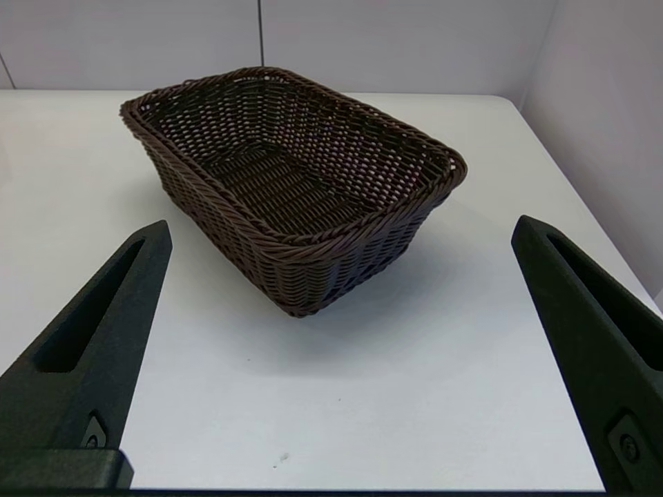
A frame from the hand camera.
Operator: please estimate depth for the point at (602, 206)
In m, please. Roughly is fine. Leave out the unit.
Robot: 0.49
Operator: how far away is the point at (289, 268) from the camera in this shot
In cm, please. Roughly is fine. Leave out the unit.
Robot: 28
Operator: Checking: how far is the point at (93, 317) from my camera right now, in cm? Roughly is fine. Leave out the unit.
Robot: 9
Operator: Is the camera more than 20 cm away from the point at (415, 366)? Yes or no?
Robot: yes
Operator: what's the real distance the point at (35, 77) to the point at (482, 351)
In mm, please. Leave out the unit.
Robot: 730
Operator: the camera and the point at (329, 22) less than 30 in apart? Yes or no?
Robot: yes
